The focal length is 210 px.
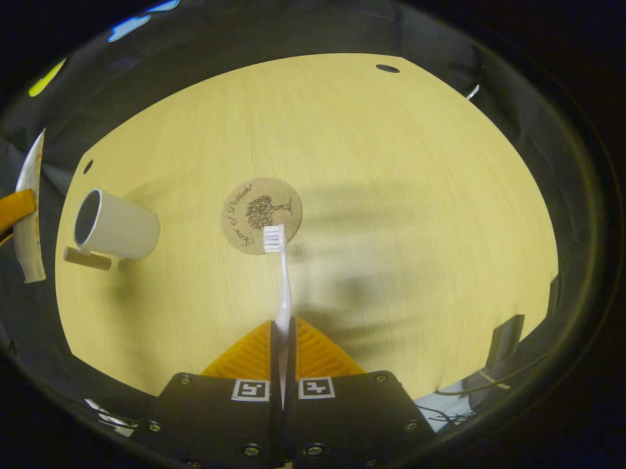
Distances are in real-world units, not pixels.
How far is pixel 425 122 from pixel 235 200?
318 mm

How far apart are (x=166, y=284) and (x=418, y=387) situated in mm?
351

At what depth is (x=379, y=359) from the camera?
184mm

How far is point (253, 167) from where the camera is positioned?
26.7 cm

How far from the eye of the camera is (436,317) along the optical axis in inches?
7.66

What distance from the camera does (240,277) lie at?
0.722ft

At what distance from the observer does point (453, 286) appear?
0.201 m

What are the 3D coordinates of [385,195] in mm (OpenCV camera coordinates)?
(85, -53, 239)

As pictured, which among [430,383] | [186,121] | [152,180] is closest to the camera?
[430,383]

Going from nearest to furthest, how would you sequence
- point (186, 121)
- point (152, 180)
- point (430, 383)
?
point (430, 383)
point (152, 180)
point (186, 121)

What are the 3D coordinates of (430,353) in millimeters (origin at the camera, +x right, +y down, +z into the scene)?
(143, 144, 181)

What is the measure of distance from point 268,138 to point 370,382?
332mm

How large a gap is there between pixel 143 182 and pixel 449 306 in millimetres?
497

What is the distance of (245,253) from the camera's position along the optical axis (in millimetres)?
228

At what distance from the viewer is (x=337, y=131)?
0.275 m

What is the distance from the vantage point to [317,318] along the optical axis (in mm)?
203

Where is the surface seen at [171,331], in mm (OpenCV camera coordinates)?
(-173, 136, 199)

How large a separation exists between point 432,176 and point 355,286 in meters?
0.185

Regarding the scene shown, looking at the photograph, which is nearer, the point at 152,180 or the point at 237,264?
the point at 237,264

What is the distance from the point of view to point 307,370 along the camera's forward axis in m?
0.081

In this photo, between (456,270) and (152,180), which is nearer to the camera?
(456,270)

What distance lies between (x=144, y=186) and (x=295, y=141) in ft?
0.866

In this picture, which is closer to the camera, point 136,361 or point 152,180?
point 136,361
